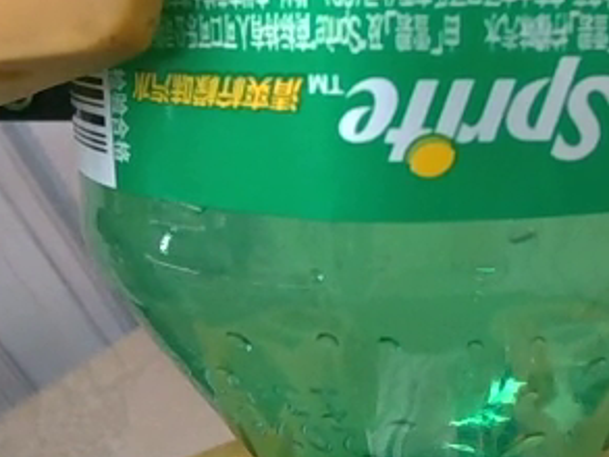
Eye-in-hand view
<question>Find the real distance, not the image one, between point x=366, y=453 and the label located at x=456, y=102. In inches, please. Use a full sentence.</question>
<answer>Going straight from point x=366, y=453 to the label located at x=456, y=102 covers 1.1 inches.</answer>
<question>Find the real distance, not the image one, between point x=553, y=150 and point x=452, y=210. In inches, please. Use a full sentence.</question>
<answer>Going straight from point x=553, y=150 to point x=452, y=210 covers 0.3 inches.</answer>
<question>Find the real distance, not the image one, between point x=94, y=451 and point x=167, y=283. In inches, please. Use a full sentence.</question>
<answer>Going straight from point x=94, y=451 to point x=167, y=283 covers 24.9 inches.</answer>
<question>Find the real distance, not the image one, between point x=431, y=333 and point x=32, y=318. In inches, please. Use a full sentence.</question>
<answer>Going straight from point x=431, y=333 to point x=32, y=318 covers 30.9 inches.</answer>
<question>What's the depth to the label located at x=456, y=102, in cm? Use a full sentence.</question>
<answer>From the lens, the label located at x=456, y=102 is about 4.6 centimetres away.</answer>
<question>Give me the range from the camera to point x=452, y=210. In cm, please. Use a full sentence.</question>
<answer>The estimated depth of point x=452, y=210 from the camera is 4.9 centimetres.</answer>
